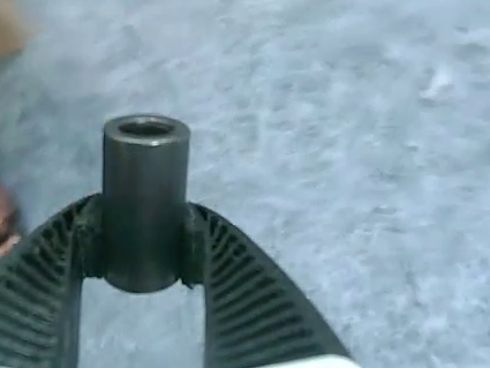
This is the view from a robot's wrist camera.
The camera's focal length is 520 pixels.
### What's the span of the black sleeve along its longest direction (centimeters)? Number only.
3.9

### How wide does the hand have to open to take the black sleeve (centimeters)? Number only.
1.9

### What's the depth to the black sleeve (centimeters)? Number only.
11.0

